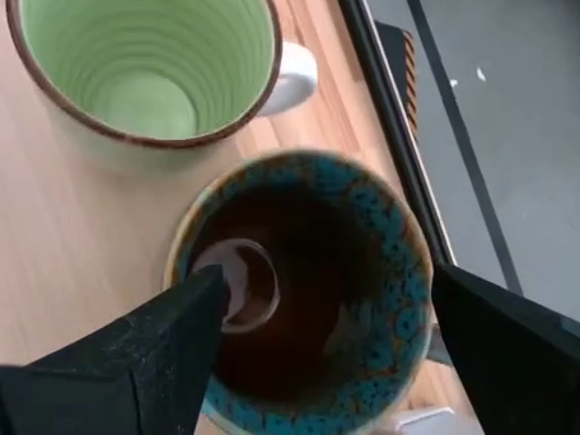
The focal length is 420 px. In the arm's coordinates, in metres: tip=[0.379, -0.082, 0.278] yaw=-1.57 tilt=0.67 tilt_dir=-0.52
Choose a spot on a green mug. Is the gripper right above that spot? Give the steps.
Green mug: pixel (149, 79)
Spot straight below the gripper: (223, 289)
Error right in the picture ≈ -0.050 m
Error up in the picture ≈ 0.112 m
Picture right, in the arm's axes = (cos(yaw), sin(yaw)) = (cos(-1.57), sin(-1.57)) = (0.001, -1.000)
Picture up, in the arm's axes = (-sin(yaw), cos(yaw)) = (1.000, 0.001)
Move = error right × picture right + error up × picture up = -0.050 × (0.001, -1.000) + 0.112 × (1.000, 0.001) = (0.112, 0.050) m
New position = tip + move = (0.379, -0.082) + (0.112, 0.050) = (0.491, -0.032) m
Distance to move = √(0.112² + 0.050²) = 0.123 m
Lined up (within 0.02 m)? 0.123 ≥ 0.02, so no
